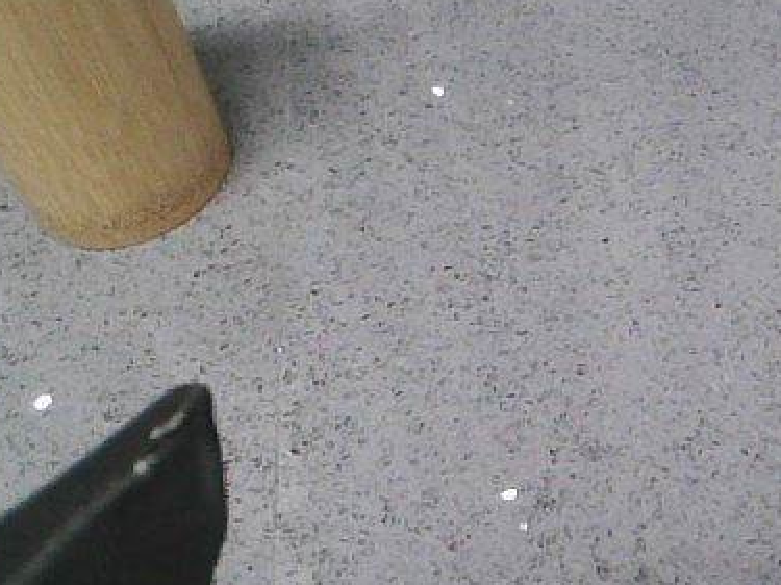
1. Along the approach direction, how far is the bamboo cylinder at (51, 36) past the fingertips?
roughly 0.201 m
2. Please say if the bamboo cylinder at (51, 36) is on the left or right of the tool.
left
